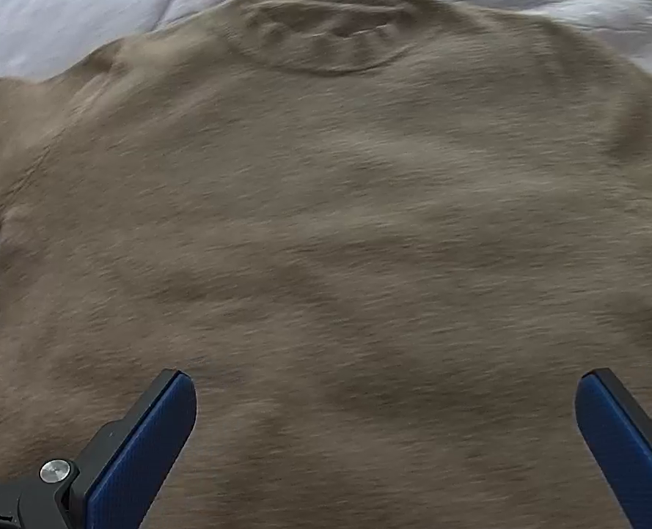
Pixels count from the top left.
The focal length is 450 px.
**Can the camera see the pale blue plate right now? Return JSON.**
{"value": false}

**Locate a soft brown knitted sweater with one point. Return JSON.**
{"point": [337, 214]}

